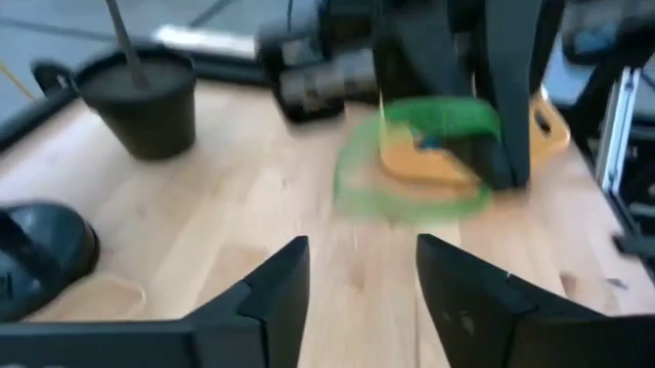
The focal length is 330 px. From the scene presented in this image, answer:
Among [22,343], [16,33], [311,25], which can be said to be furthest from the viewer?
[16,33]

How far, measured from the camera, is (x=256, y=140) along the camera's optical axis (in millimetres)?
439

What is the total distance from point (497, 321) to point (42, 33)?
346.2cm

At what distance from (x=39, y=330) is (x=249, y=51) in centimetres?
62.7

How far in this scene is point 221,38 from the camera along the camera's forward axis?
0.642m

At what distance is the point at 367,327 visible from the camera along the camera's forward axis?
0.277 meters

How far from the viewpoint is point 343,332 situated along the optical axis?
27.3 centimetres

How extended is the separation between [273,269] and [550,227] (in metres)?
0.387

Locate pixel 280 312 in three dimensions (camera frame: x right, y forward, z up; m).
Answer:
(-0.010, 0.068, -0.026)

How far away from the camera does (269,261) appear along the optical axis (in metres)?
0.085

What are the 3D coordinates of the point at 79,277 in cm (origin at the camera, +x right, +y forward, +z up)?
(-21.3, 27.8, -7.6)

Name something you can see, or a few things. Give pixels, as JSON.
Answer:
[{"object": "green band", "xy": [415, 158]}]

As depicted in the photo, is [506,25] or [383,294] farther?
[383,294]

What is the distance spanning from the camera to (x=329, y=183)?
1.287 feet

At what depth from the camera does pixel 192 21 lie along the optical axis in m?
2.764

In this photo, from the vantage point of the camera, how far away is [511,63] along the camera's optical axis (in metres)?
0.123

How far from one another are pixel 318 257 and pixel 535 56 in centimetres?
24.1

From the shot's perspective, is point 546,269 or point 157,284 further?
point 546,269
